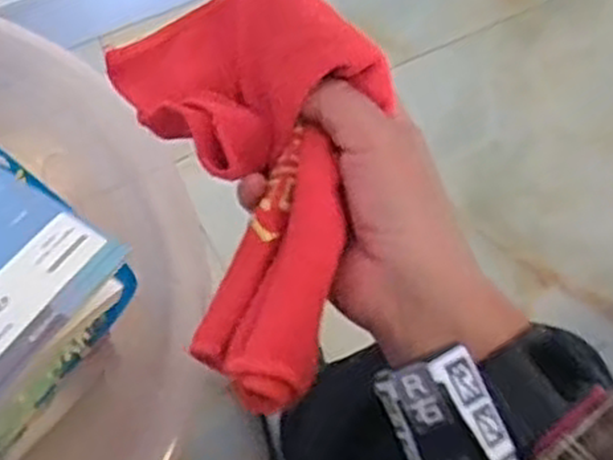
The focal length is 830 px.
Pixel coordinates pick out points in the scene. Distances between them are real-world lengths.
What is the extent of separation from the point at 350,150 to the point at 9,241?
0.603 feet

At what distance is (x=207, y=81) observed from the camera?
0.372 metres

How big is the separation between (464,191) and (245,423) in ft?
1.298

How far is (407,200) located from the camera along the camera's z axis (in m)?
0.331

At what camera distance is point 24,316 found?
0.382 meters

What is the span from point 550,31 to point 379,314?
0.785 metres

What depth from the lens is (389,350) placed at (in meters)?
0.336

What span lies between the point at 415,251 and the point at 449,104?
0.716 m

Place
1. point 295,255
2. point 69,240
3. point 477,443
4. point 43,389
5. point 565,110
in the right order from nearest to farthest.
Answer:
point 477,443
point 295,255
point 69,240
point 43,389
point 565,110

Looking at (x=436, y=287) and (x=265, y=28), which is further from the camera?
(x=265, y=28)

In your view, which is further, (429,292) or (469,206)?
(469,206)

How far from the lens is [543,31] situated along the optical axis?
3.351 feet

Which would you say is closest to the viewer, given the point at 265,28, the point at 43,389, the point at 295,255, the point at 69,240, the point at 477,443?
the point at 477,443

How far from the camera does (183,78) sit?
0.373m

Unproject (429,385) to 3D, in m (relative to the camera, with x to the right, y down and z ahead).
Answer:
(0.040, 0.051, 0.275)

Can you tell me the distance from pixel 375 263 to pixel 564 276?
66.5cm

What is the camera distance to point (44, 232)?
0.414 meters

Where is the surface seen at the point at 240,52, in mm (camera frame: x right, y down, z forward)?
(-30, -79, 372)

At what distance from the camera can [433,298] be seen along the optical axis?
32.2cm

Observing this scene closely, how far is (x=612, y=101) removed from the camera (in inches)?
40.86

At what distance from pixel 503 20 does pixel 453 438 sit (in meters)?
0.838

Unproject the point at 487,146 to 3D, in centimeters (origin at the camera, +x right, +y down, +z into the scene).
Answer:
(21.1, -9.7, 99.9)

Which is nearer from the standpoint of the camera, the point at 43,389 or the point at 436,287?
the point at 436,287
